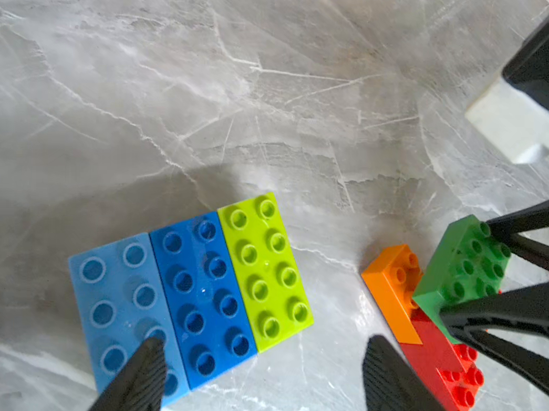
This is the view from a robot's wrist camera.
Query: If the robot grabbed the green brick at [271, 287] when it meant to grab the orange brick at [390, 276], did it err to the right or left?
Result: left
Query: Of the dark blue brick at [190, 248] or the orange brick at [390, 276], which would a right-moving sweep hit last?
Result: the orange brick
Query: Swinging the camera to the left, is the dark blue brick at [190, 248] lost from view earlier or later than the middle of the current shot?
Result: later
